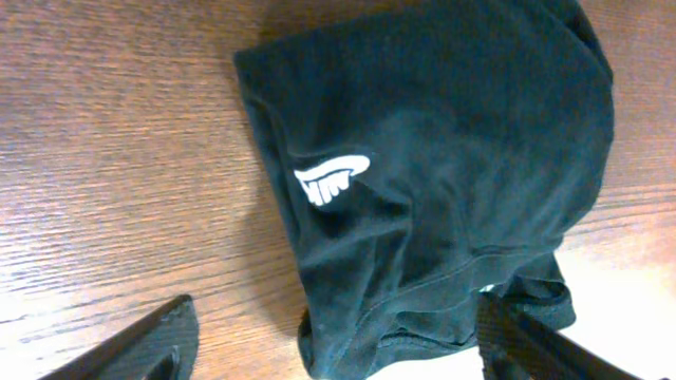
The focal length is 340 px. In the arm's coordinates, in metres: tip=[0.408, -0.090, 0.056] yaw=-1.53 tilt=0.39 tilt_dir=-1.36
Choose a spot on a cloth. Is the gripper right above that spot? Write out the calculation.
Cloth: at (428, 107)
Where the gripper would land: (292, 233)
Gap right in the image ≈ 0.046 m
Gap up in the image ≈ 0.049 m
Image right, in the arm's axes = (cos(yaw), sin(yaw)) = (cos(-1.53), sin(-1.53)) = (0.041, -0.999)
Image up, in the arm's axes = (-sin(yaw), cos(yaw)) = (0.999, 0.041)
Move = gap right · image right + gap up · image up = 0.046 · (0.041, -0.999) + 0.049 · (0.999, 0.041) = (0.051, -0.044) m
Goal = tip + move = (0.408, -0.090) + (0.051, -0.044) = (0.459, -0.134) m
Length of the move = √(0.051² + (-0.044)²) = 0.067 m
Lined up (within 0.02 m)? 0.067 ≥ 0.02, so no
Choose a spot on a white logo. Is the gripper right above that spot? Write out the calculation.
White logo: at (324, 179)
Where the gripper would land: (292, 233)
Gap right in the image ≈ 0.010 m
Gap up in the image ≈ 0.025 m
Image right, in the arm's axes = (cos(yaw), sin(yaw)) = (cos(-1.53), sin(-1.53)) = (0.041, -0.999)
Image up, in the arm's axes = (-sin(yaw), cos(yaw)) = (0.999, 0.041)
Move = gap right · image right + gap up · image up = 0.010 · (0.041, -0.999) + 0.025 · (0.999, 0.041) = (0.025, -0.009) m
Goal = tip + move = (0.408, -0.090) + (0.025, -0.009) = (0.433, -0.099) m
Length of the move = √(0.025² + (-0.009)²) = 0.027 m
Lined up (within 0.02 m)? 0.027 ≥ 0.02, so no
